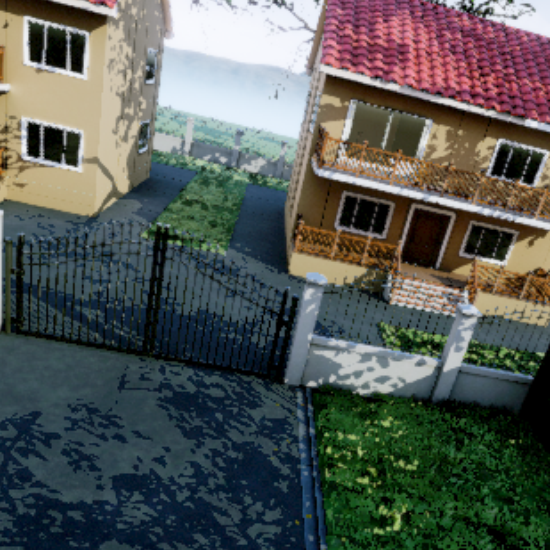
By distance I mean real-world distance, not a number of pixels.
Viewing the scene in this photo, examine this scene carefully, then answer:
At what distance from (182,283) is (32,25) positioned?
9.86 metres

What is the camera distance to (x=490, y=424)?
39.2 ft

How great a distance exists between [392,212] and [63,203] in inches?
470

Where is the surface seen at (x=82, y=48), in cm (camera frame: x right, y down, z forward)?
(-609, -708, 2021)

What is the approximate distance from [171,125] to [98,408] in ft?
162

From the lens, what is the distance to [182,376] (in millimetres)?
11787

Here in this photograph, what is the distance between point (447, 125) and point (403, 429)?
1322cm

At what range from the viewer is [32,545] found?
6.99 meters

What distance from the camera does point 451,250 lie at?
22.0 metres

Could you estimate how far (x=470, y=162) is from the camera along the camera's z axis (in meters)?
21.0

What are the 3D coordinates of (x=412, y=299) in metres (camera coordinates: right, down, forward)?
(4.83, 0.96, 19.61)

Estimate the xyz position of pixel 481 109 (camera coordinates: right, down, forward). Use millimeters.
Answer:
(7105, -5498, 19869)

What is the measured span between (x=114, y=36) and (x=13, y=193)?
6443 mm

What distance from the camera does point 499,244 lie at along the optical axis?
21.9 m

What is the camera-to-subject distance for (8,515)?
7.41m

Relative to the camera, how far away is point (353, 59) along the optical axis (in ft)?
65.9

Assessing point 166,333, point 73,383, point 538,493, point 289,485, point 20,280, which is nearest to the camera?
point 289,485

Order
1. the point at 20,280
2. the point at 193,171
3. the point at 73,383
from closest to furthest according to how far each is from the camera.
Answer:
the point at 73,383, the point at 20,280, the point at 193,171

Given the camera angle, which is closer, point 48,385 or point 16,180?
point 48,385

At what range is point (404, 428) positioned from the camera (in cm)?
1110

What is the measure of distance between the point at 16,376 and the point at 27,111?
1289 cm

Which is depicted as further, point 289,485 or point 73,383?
point 73,383

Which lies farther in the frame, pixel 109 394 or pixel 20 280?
pixel 20 280
